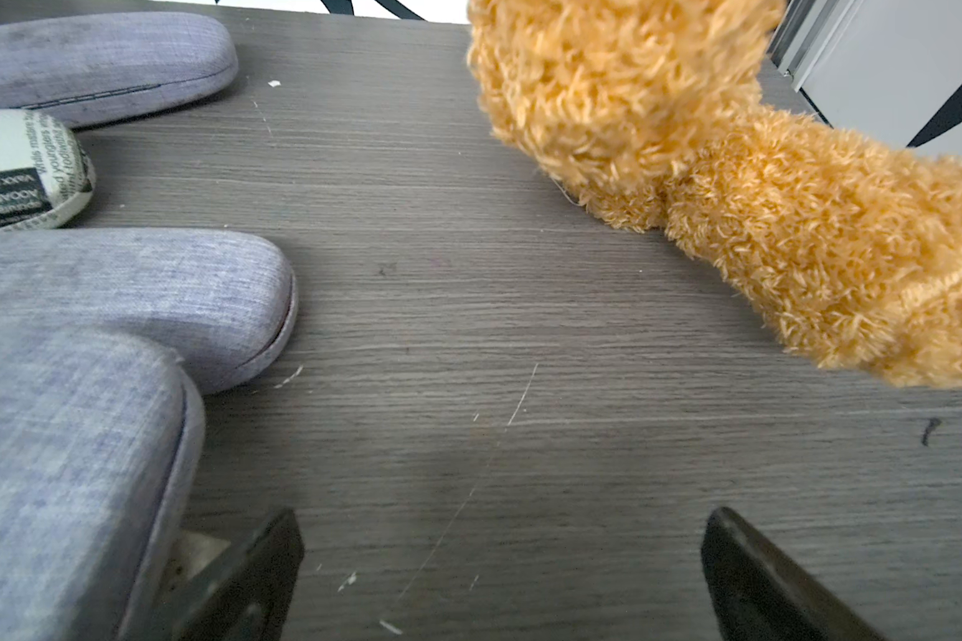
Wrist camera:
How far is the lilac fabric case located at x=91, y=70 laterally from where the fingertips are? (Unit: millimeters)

Left by 219 millimeters

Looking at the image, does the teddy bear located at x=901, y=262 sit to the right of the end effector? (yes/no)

Yes

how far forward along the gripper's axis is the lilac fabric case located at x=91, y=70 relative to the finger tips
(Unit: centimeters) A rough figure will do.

18 centimeters

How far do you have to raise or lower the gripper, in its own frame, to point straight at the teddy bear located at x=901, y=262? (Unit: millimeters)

Up by 40 millimeters

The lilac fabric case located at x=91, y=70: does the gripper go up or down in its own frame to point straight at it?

Up

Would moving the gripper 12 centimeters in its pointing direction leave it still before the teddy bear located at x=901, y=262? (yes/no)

No

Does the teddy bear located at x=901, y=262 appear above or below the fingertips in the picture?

Above

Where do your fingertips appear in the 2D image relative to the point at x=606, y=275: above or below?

Below

